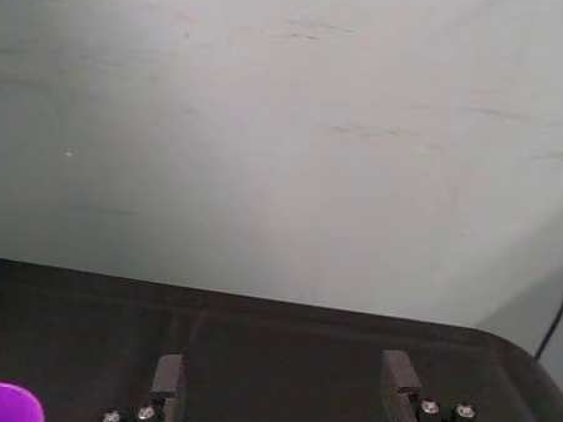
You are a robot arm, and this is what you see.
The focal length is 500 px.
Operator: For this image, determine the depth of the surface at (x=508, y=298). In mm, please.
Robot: 867 mm
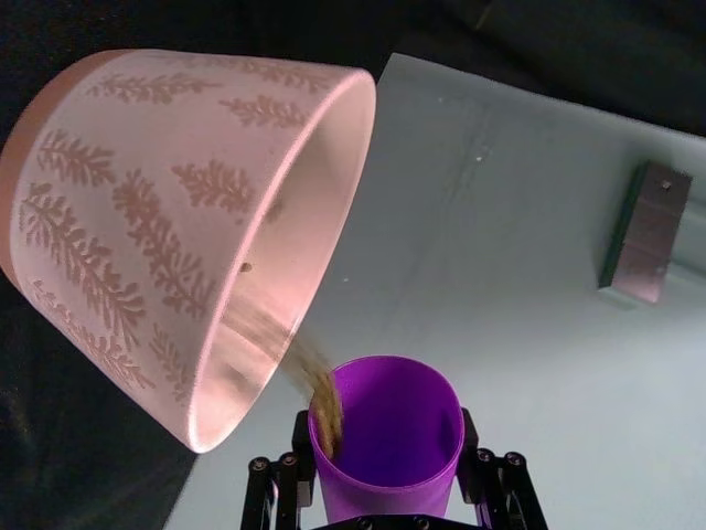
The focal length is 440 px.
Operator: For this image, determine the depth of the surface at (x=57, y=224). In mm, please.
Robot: 101 mm
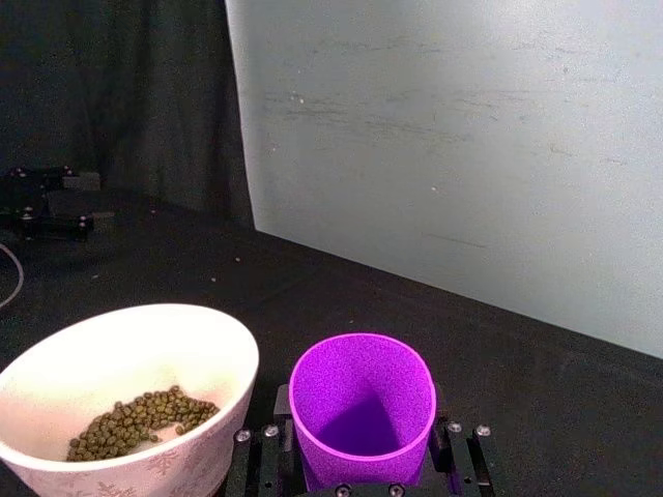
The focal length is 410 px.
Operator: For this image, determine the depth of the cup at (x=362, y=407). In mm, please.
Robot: 166 mm
